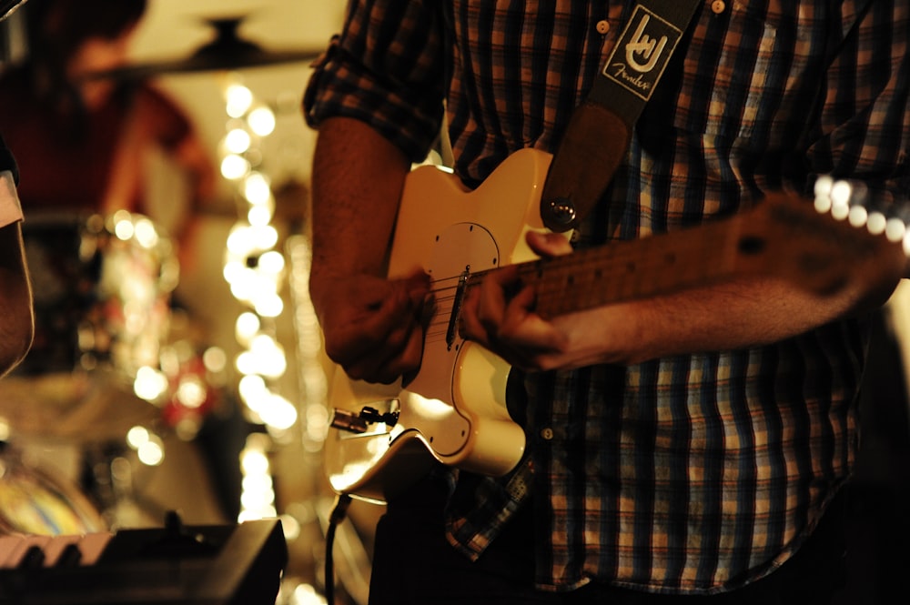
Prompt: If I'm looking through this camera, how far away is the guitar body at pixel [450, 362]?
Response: Approx. 133.9 centimeters.

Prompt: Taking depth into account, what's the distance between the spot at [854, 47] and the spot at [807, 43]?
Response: Approx. 4.1 centimeters.

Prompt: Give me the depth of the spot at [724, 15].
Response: Approx. 129.9 centimeters.

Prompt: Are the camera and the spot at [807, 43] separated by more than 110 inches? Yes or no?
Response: No.

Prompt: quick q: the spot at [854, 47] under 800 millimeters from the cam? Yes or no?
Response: No.

